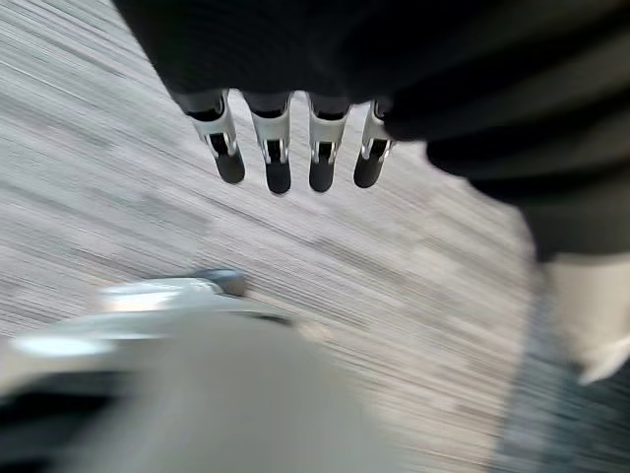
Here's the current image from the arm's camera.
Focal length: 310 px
Give me the depth of pixel 172,219. (Unit: centimeters) Answer: 53.7 centimeters
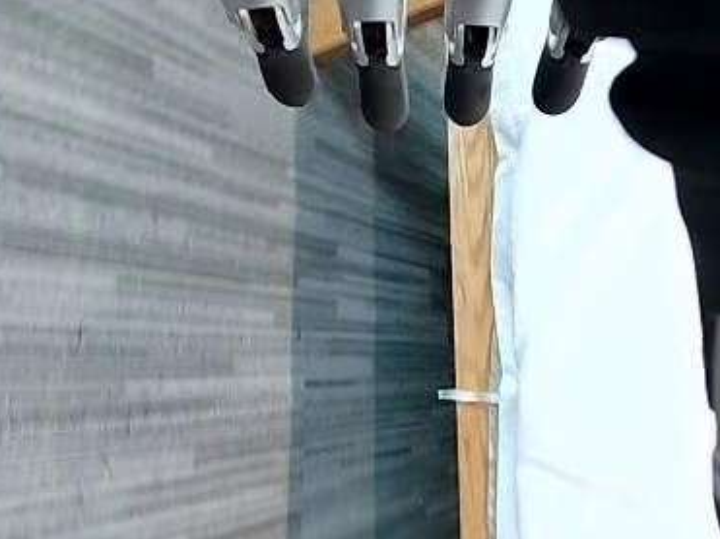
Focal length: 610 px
Give me the depth of pixel 262,220. (Unit: centimeters) Answer: 81.8 centimeters
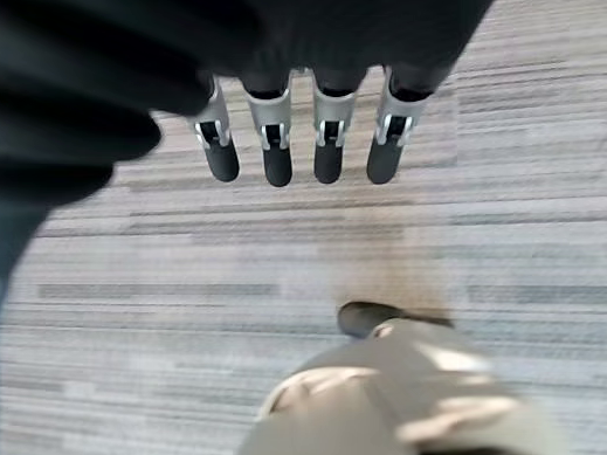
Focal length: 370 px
Give me the depth of pixel 407,157. (Unit: centimeters) Answer: 57.9 centimeters
